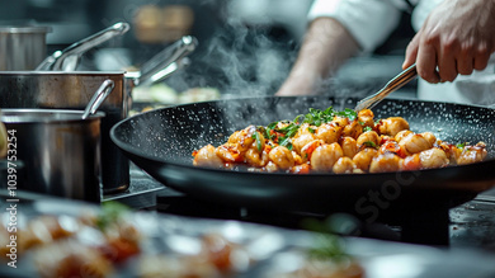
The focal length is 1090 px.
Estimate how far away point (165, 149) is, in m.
1.275
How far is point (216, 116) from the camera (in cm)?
136.8
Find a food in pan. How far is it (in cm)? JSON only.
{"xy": [335, 146], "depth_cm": 116.1}
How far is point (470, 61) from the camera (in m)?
1.289
